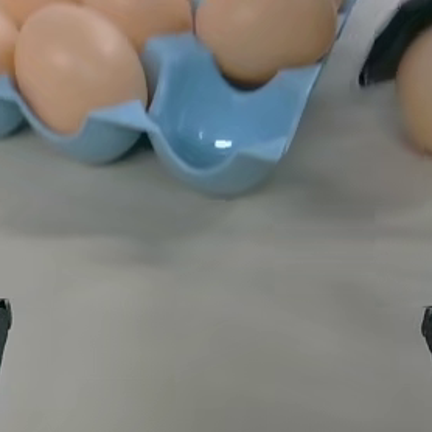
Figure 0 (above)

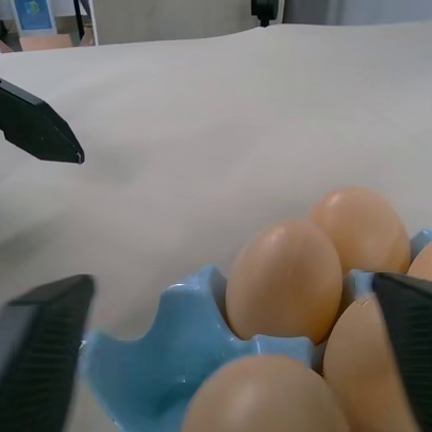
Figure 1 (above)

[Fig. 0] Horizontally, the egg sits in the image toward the left.
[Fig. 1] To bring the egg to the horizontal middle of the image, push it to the left.
